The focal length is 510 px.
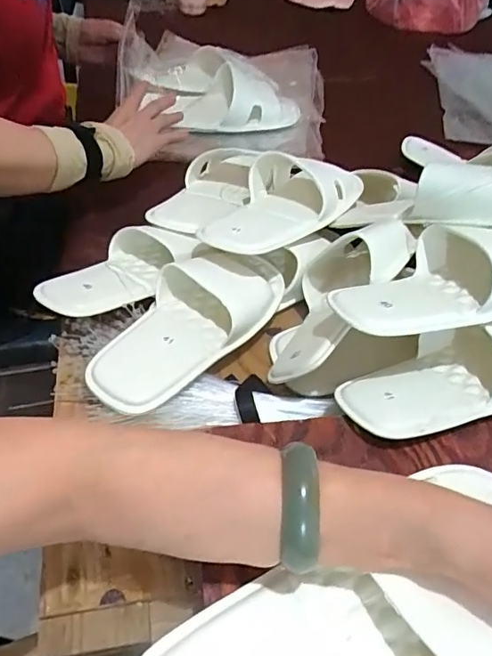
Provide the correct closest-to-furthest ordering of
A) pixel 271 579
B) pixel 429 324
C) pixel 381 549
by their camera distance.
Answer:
pixel 381 549
pixel 271 579
pixel 429 324

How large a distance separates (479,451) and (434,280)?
0.502ft

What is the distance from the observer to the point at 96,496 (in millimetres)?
266

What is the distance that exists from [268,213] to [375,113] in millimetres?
870

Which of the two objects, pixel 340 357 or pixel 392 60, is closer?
pixel 340 357

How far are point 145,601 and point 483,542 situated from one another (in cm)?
22.7

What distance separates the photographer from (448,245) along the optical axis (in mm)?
468

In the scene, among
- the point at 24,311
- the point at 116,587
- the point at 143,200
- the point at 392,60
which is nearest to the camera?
the point at 116,587

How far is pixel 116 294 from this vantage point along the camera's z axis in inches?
19.27

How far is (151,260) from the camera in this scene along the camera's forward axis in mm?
564

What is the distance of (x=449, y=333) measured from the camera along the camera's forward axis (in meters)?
0.474

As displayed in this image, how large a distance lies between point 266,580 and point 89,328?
0.278 m

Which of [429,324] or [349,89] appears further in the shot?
[349,89]

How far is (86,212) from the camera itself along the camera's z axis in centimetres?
63.2

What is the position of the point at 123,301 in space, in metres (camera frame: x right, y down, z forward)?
(-0.119, -0.026, 0.489)

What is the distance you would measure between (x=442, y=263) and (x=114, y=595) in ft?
1.259

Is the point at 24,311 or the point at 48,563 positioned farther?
the point at 24,311

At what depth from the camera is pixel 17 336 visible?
69.8cm

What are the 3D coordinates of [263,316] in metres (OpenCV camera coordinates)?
(0.017, -0.012, 0.492)

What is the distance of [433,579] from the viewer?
10.61 inches

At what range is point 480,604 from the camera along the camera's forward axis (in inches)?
10.44

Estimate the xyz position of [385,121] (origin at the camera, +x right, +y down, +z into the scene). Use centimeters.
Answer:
(36.2, -53.8, 129.0)

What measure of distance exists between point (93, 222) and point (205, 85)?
1.162 feet
